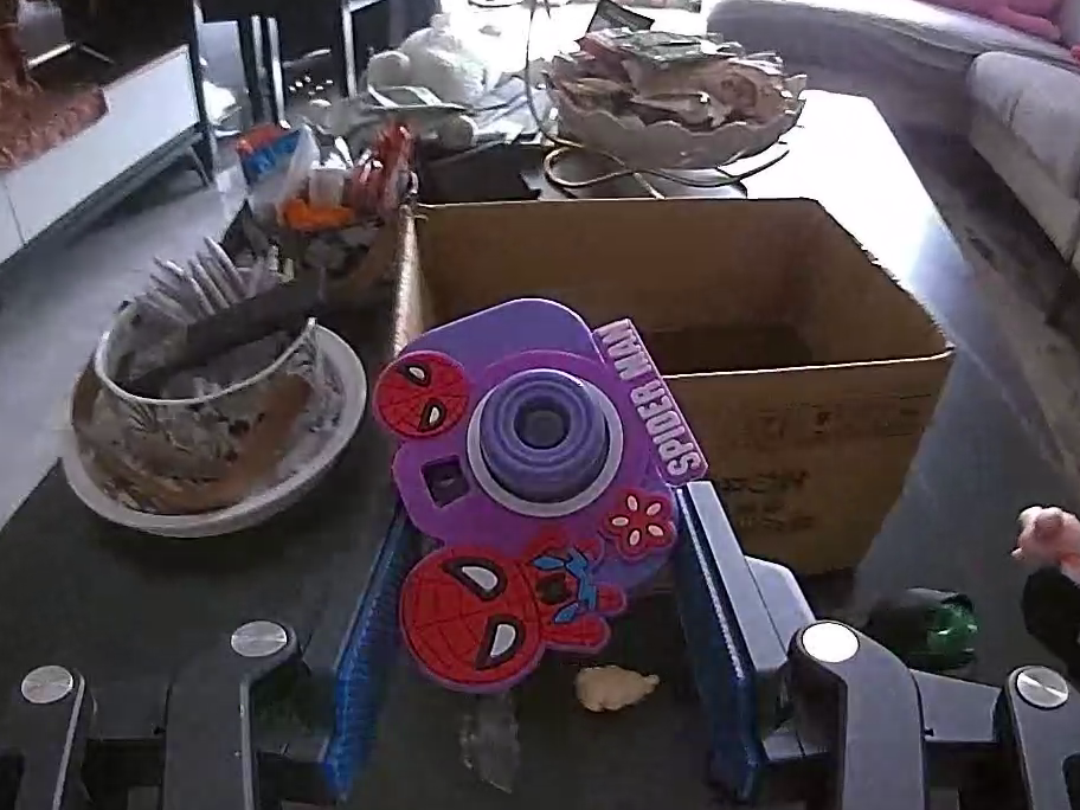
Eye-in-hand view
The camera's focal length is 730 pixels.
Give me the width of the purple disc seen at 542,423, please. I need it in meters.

Around 0.019 m.

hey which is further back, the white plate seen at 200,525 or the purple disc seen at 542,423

The white plate.

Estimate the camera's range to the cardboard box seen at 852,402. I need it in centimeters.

Around 28.0 cm.

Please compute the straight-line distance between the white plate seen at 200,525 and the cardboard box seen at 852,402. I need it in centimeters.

Around 33.5 cm.

